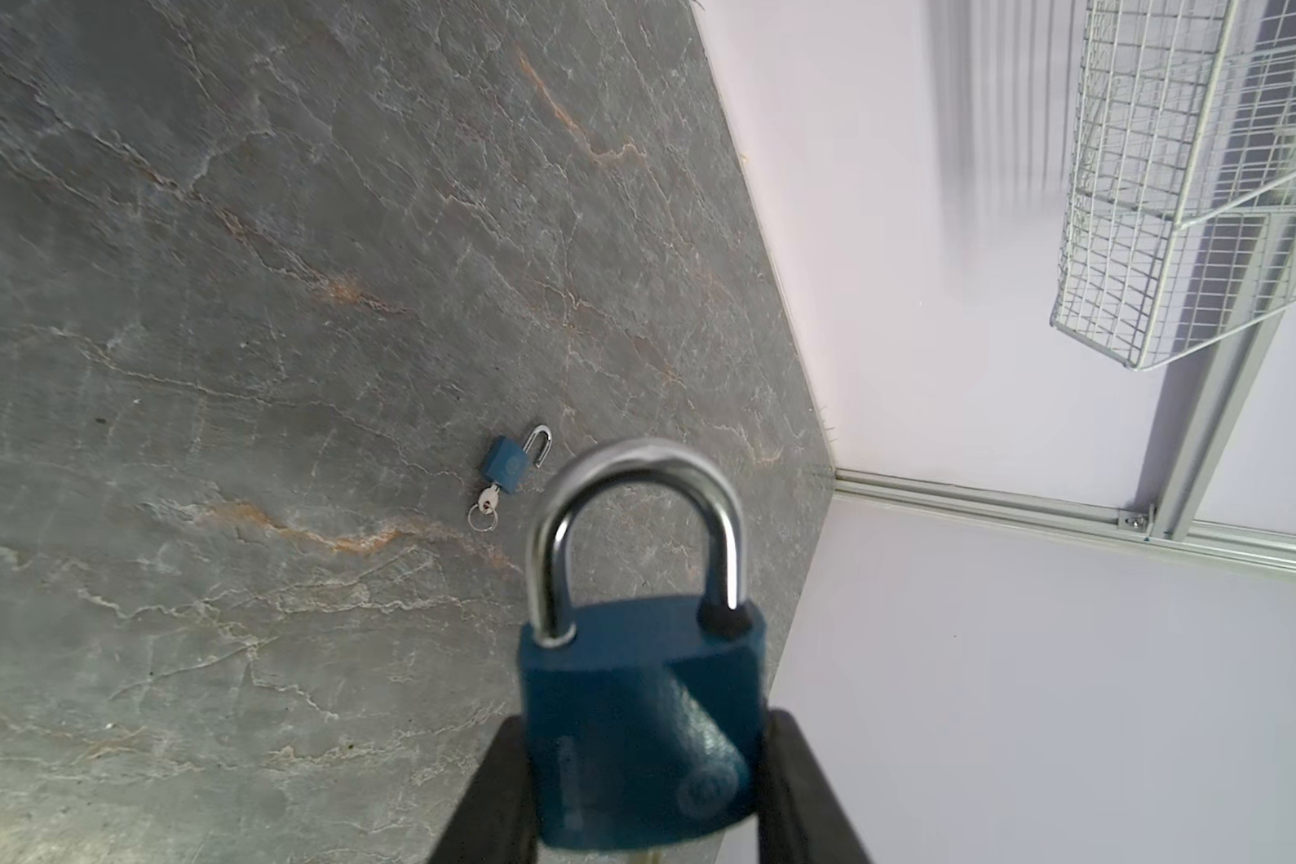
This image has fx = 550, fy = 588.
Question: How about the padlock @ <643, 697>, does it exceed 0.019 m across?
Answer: yes

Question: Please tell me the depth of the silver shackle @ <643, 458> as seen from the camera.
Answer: The silver shackle @ <643, 458> has a depth from the camera of 0.078 m.

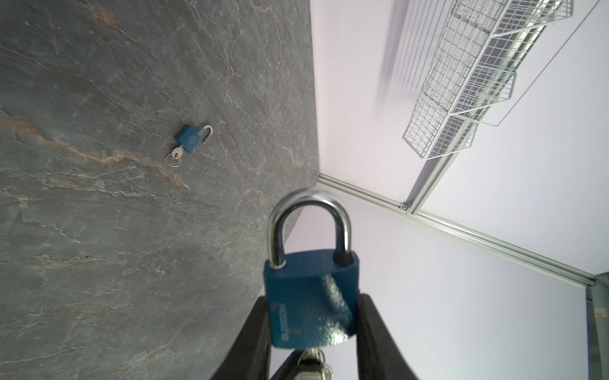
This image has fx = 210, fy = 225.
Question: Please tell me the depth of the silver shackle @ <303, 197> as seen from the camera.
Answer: The silver shackle @ <303, 197> has a depth from the camera of 0.078 m.

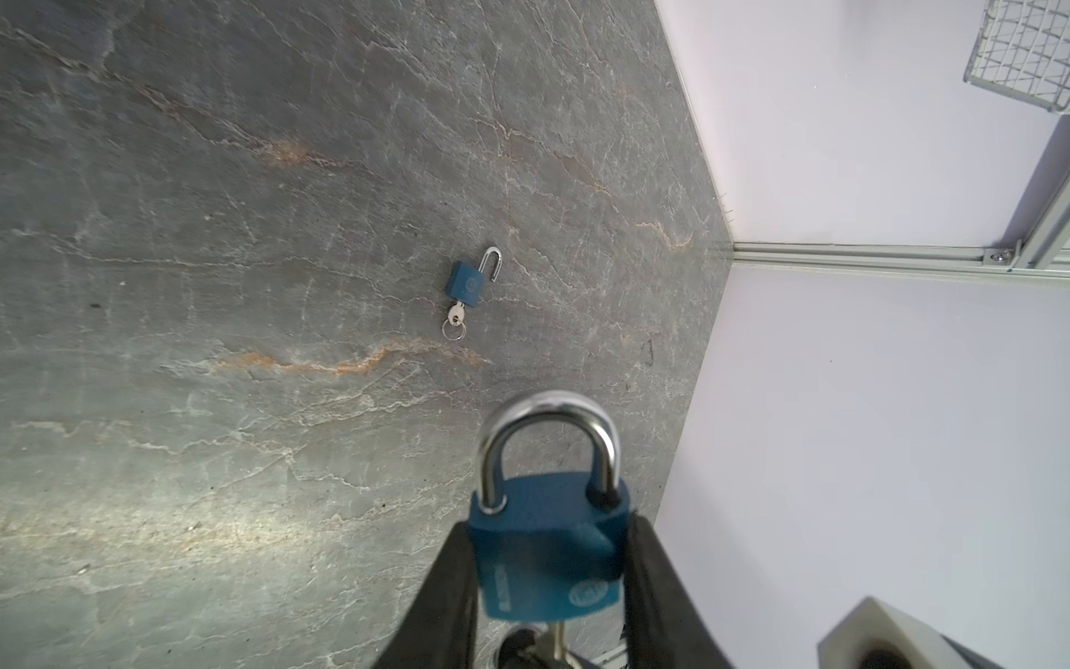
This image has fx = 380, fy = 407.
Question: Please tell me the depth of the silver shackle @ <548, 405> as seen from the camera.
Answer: The silver shackle @ <548, 405> has a depth from the camera of 0.077 m.

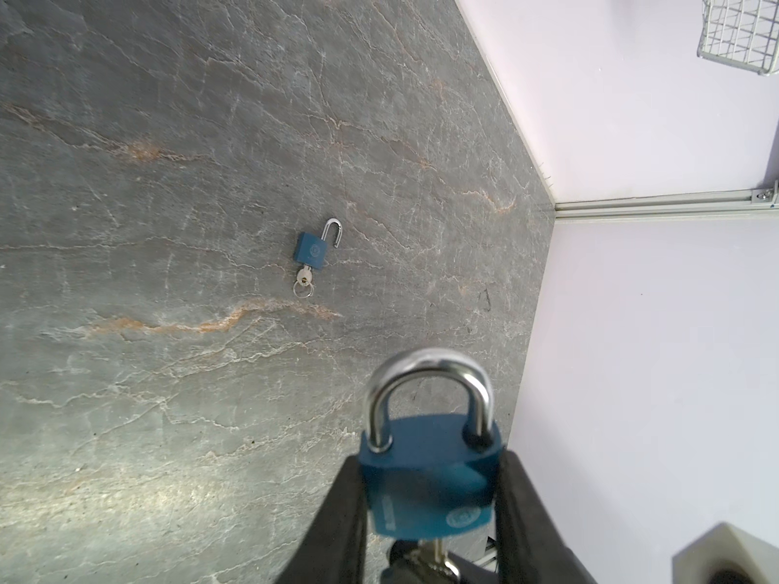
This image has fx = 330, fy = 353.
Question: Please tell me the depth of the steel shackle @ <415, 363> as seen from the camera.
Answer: The steel shackle @ <415, 363> has a depth from the camera of 0.076 m.

